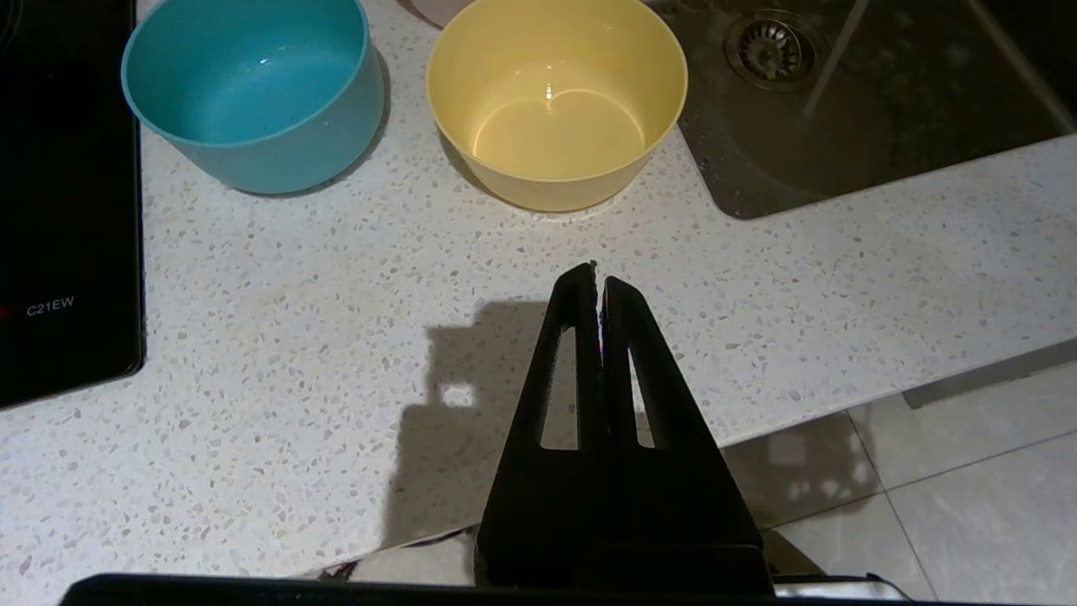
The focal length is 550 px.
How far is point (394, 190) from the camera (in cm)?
30.0
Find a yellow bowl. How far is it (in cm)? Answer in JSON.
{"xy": [559, 72], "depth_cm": 31.4}
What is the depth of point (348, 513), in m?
0.24
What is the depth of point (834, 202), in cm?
28.8
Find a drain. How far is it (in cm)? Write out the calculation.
Location: (771, 40)
Edges: (725, 48), (817, 51)
Size in pixels = √((817 - 725)² + (51 - 48)²) = 92 px
Actual size ≈ 5.4 cm
Depth = focal length · actual size / size in pixels = 550 · 5.4 / 92 = 32.3 cm
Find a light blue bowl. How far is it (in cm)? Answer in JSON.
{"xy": [252, 72], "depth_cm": 31.4}
